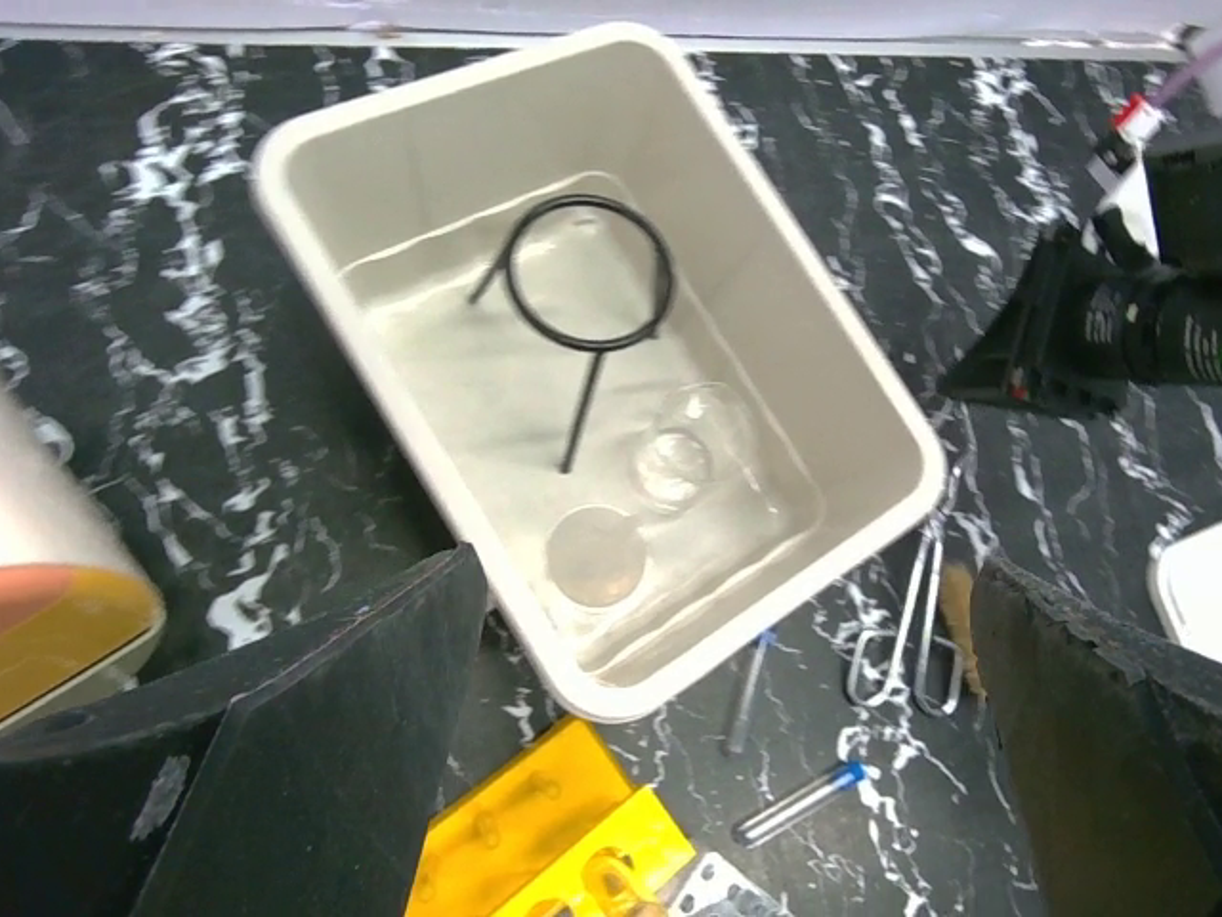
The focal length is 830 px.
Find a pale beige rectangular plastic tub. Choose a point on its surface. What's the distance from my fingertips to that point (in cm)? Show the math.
Where the fingertips would meet: pixel (720, 565), depth ≈ 14.9 cm
Pale beige rectangular plastic tub: pixel (396, 176), depth ≈ 39.9 cm
Ahead = object depth - fingertip depth = 39.9 - 14.9 = 25.0 cm
Right of the fingertips ≈ -16.2 cm
Down from the fingertips ≈ -15.9 cm
Distance = sqrt(ahead^2 + right^2 + down^2) = sqrt(25.0^2 + (-16.2)^2 + (-15.9)^2) = 33.8 cm
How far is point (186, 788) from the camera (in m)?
0.07
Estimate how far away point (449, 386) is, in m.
0.48
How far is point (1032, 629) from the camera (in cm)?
11.8
